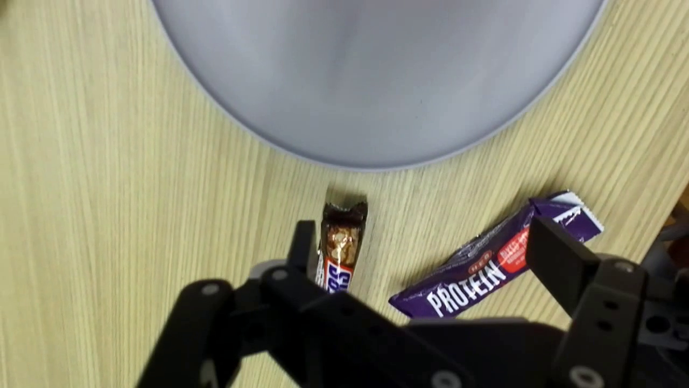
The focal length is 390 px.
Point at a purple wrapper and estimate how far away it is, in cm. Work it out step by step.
Pixel: (486, 263)
Edges: (400, 310), (584, 205)
Size in pixels = sqrt((584 - 400)^2 + (310 - 205)^2) = 212 px
Actual size: about 14.5 cm
Distance = focal length * actual size / size in pixels = 390 * 14.5 / 212 = 26.7 cm
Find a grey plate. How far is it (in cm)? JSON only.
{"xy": [372, 84], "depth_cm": 25.2}
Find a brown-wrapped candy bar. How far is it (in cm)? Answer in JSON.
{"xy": [343, 222], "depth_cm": 27.3}
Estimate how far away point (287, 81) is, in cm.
25.5
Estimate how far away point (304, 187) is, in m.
0.287
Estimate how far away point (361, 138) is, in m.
0.264
